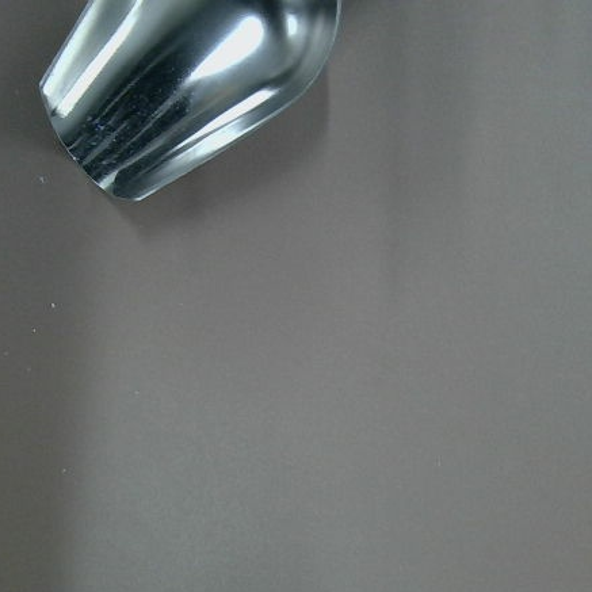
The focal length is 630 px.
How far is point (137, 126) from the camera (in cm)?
29.2
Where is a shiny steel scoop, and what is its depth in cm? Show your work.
Position in the image: (153, 84)
Edges: (44, 100), (293, 100)
Span in the image = 293 - 44 = 249 px
Actual span ~ 11.6 cm
Depth = focal length * actual span / span in the image = 630 * 11.6 / 249 = 29.3 cm
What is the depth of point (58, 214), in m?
0.315
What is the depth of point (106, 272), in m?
0.319
